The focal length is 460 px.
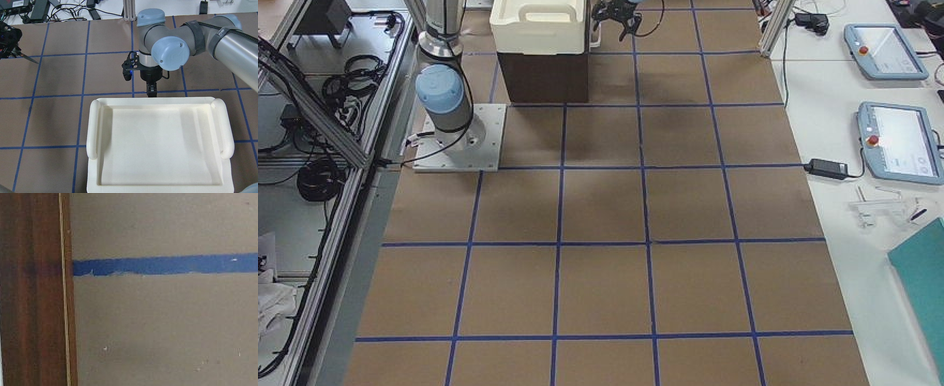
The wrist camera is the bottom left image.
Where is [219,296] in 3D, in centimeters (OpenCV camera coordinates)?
(4.7, 0.4, 25.4)

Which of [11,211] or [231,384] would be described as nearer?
[11,211]

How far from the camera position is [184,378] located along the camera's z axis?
0.862ft

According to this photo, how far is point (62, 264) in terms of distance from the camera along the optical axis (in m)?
0.259

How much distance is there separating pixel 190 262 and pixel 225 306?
0.095 feet

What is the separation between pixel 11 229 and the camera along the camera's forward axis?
20.4 centimetres

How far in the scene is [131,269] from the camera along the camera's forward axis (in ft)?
0.870

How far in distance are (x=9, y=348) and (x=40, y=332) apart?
0.107 feet

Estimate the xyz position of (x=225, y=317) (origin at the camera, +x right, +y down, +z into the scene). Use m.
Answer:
(0.050, 0.015, 0.254)

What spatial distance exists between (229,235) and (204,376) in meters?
0.076

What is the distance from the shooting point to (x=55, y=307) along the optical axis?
24.9 cm

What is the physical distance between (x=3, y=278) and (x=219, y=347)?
0.408ft

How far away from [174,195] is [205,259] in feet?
0.123

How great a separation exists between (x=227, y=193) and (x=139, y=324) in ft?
0.270

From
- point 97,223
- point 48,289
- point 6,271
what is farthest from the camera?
point 97,223

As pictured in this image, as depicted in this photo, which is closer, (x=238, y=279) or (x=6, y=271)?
(x=6, y=271)

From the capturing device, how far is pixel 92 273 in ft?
0.889

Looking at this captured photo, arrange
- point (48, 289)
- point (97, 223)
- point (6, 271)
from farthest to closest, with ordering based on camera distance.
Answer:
point (97, 223)
point (48, 289)
point (6, 271)

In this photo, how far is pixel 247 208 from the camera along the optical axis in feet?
0.812

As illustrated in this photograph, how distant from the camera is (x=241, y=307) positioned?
0.827 feet

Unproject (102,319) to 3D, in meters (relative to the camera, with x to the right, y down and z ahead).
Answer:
(-0.016, 0.018, 0.272)

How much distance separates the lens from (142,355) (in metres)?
0.268

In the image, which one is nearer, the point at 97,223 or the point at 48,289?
the point at 48,289
